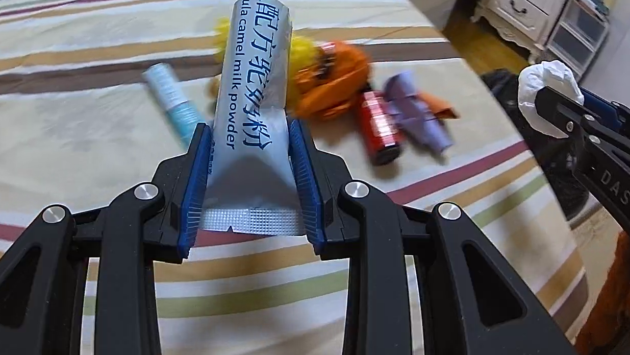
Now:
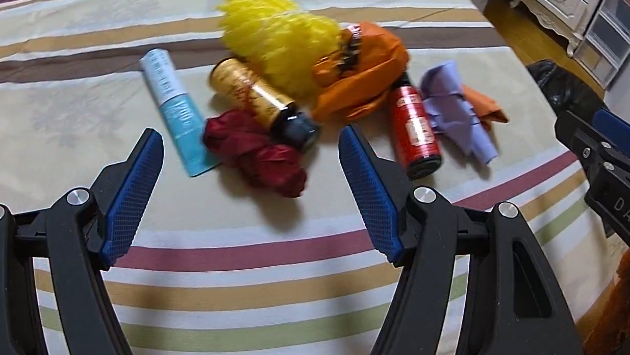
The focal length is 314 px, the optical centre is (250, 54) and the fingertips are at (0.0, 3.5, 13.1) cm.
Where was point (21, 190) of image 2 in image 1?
[41, 192]
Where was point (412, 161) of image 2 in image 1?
[378, 148]
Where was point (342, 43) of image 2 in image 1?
[318, 57]
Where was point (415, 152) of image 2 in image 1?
[379, 142]
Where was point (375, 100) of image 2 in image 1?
[345, 102]
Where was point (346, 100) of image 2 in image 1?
[322, 103]
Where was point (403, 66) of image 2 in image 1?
[367, 75]
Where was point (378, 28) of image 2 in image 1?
[347, 45]
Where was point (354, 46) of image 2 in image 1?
[330, 59]
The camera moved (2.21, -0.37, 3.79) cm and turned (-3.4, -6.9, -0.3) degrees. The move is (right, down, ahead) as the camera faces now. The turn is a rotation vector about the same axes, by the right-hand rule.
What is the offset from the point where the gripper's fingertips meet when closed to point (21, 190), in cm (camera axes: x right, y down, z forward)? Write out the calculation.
Match in image 1: (41, 192)
Lens distortion: too large to triangulate
Depth by eye ~ 13.8 cm
Right of the camera ~ -13.8 cm
Down from the camera ~ 8.2 cm
Offset = (right, down, depth) - fingertips = (-13.8, 8.2, 13.8) - (0.0, 3.5, 13.1) = (-13.8, 4.7, 0.7) cm
Would the fingertips close on that exact spot? no
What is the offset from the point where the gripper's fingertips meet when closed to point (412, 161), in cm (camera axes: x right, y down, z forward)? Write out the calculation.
Match in image 1: (378, 148)
Lens distortion: too large to triangulate
Depth by eye ~ 13.8 cm
Right of the camera ~ 8.3 cm
Down from the camera ~ 5.4 cm
Offset = (right, down, depth) - fingertips = (8.3, 5.4, 13.8) - (0.0, 3.5, 13.1) = (8.3, 1.9, 0.7) cm
Would the fingertips close on that exact spot? no
